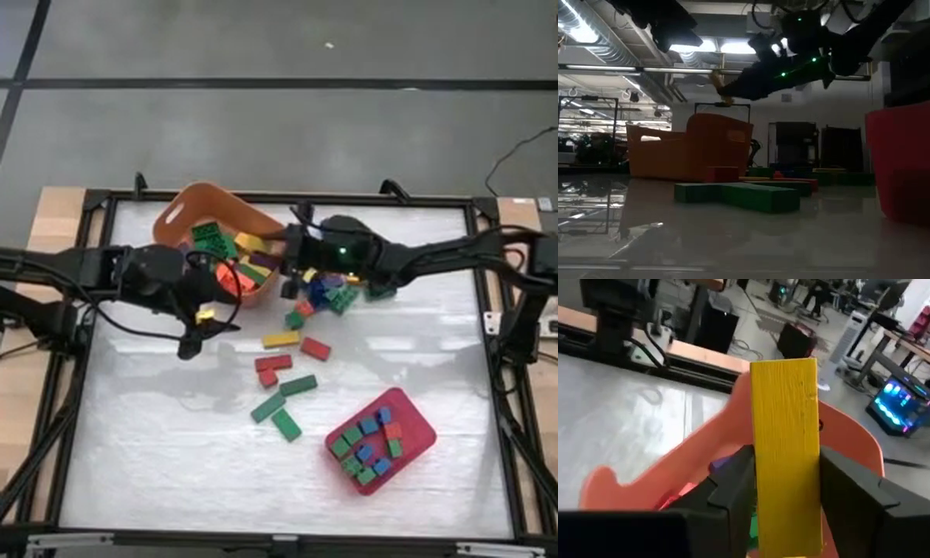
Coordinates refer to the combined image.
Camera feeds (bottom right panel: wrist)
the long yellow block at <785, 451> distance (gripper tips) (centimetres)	1.4
